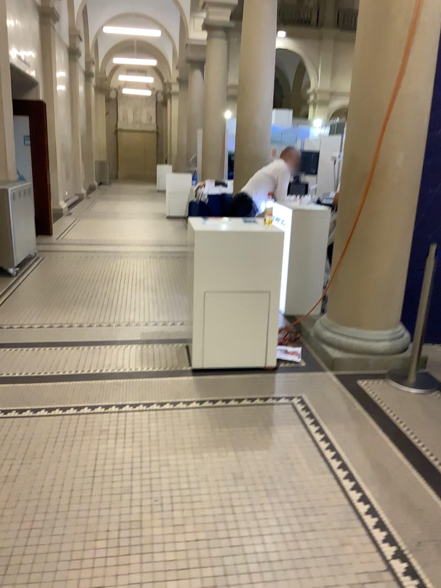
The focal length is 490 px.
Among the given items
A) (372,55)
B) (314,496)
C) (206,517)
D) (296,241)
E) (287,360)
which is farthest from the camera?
(296,241)

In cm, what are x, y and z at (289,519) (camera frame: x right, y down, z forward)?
(29, 97, 205)

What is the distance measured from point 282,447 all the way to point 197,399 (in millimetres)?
675

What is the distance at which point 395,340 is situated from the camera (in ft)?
11.9

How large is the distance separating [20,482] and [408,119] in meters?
3.07

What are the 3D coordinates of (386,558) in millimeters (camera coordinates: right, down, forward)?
(628, 1023, 1855)

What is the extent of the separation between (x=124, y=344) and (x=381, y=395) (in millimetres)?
1911

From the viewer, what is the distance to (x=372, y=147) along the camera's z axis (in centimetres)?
323

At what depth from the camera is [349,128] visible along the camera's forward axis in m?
3.30

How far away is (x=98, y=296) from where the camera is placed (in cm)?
496

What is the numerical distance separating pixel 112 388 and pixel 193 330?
0.64m

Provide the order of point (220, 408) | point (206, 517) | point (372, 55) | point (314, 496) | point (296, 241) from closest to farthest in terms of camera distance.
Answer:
1. point (206, 517)
2. point (314, 496)
3. point (220, 408)
4. point (372, 55)
5. point (296, 241)

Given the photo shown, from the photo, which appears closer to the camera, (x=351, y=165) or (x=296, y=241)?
(x=351, y=165)

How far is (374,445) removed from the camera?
8.59 ft

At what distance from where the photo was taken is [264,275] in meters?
3.26

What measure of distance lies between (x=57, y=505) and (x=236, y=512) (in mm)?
759

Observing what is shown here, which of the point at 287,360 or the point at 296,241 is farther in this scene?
the point at 296,241

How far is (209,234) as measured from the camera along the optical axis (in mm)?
3176

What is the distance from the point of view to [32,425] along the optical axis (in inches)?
105

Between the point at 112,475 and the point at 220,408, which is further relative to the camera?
the point at 220,408

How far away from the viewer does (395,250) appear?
3449mm

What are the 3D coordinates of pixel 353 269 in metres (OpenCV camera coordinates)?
(0.95, -0.13, 3.49)

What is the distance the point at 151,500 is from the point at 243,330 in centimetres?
147
